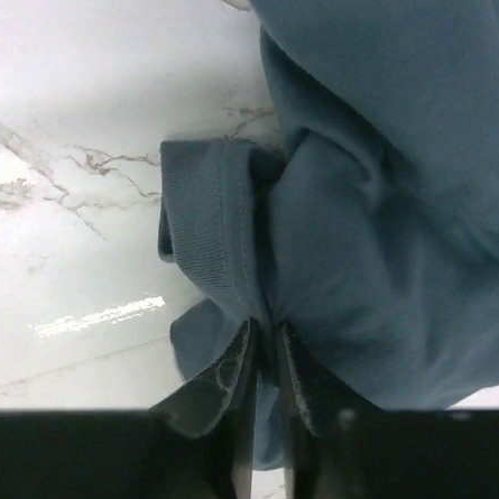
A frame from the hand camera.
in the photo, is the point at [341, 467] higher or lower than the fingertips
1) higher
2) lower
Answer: 2
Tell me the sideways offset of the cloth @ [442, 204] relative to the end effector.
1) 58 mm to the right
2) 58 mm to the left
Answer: 1
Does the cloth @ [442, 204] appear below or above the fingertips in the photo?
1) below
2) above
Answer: 2
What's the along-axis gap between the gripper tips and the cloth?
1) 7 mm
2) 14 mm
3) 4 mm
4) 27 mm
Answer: 4
